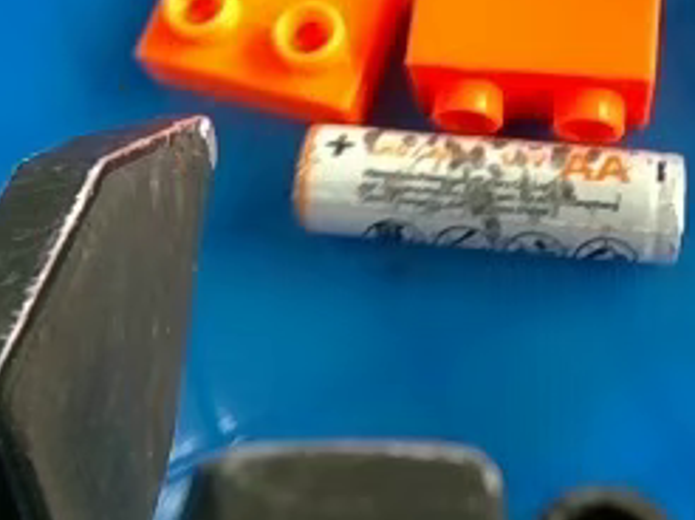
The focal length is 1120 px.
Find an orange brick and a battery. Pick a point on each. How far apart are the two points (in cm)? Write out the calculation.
Orange brick: at (281, 7), depth ≈ 14.2 cm
Battery: at (546, 199), depth ≈ 12.6 cm
Difference in the image plane ≈ 4.0 cm
Depth difference = 14.2 − 12.6 = 1.6 cm
Distance = √(difference in the image plane² + depth difference²) = √(4.0² + 1.6²) = 4.3 cm
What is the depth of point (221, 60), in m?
0.140
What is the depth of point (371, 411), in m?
0.129
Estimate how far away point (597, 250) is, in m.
0.130
